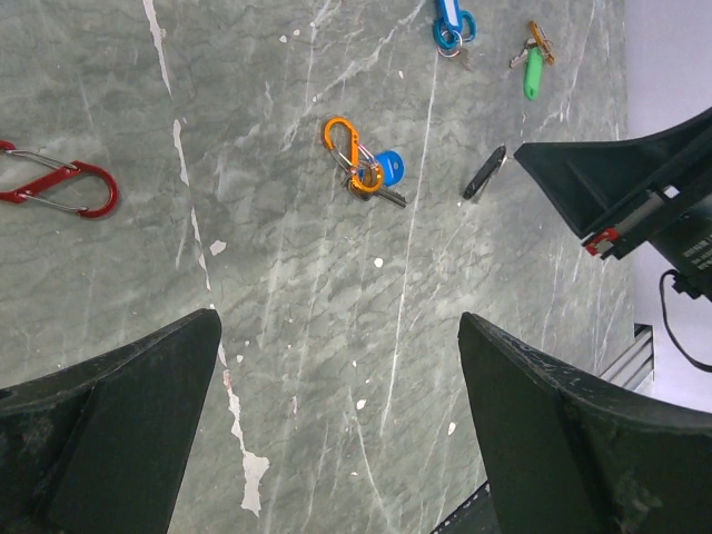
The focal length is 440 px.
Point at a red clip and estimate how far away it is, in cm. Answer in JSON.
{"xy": [596, 247], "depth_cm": 26.4}
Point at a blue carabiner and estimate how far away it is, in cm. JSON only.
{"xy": [448, 28], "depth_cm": 31.4}
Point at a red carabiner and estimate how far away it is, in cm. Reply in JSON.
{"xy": [65, 171], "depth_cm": 17.4}
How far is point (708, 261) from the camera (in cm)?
23.6
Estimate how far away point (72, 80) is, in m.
0.178
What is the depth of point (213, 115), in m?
0.217
